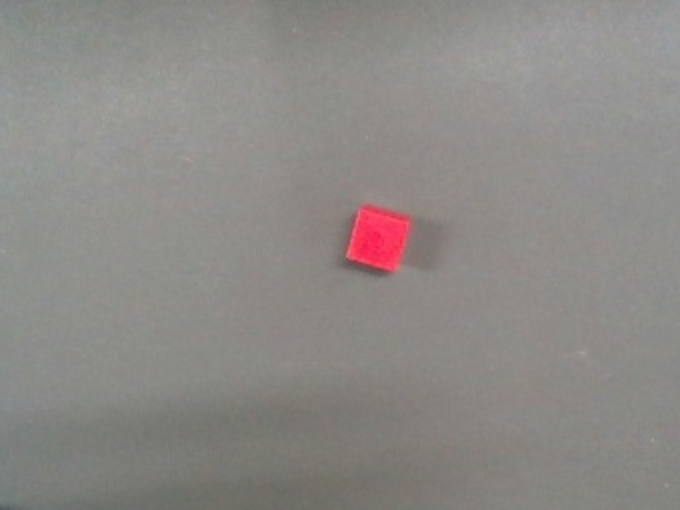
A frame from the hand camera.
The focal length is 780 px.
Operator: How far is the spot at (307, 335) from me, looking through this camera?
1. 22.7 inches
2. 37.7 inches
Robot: 1
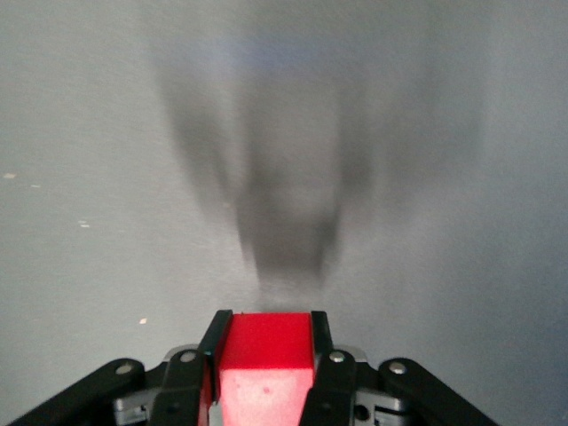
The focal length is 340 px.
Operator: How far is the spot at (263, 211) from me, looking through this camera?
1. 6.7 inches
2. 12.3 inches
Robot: 1
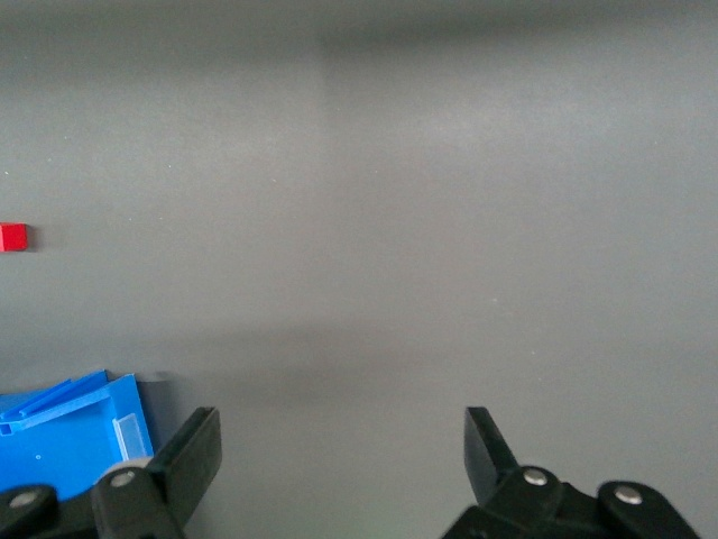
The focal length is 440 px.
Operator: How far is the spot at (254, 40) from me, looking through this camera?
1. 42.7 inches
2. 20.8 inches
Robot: 2
